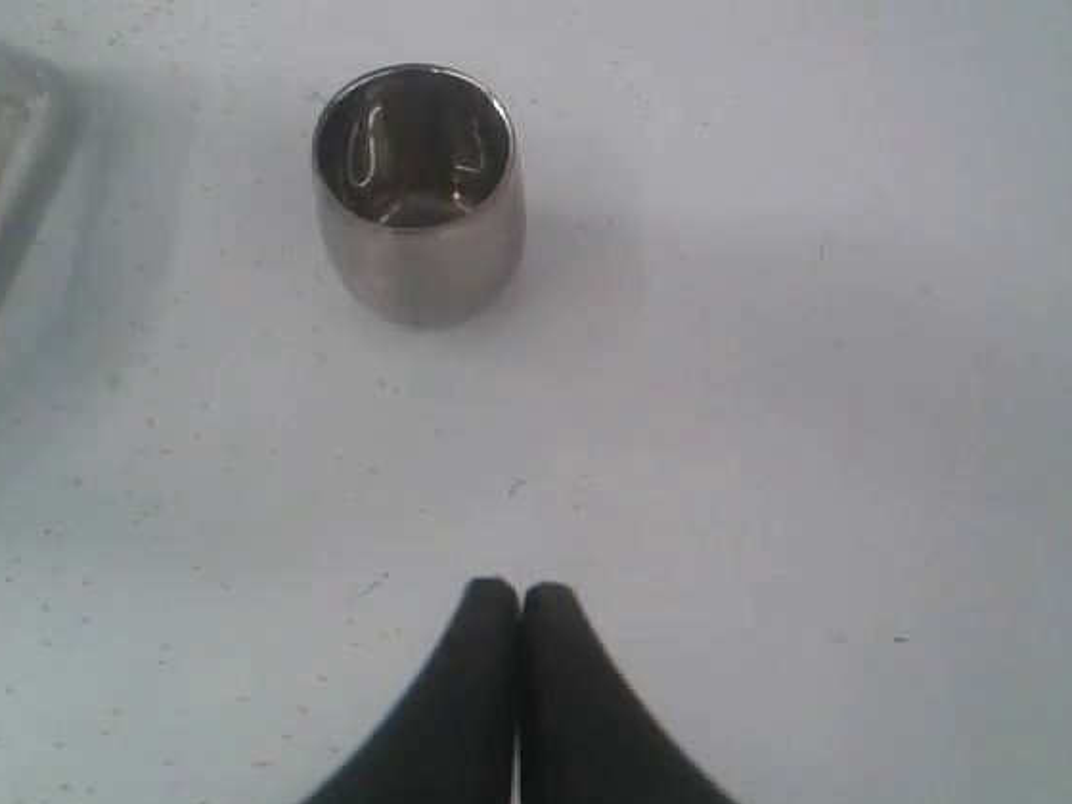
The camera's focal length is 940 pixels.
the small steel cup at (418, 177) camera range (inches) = 14.2
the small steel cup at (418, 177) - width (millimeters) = 67
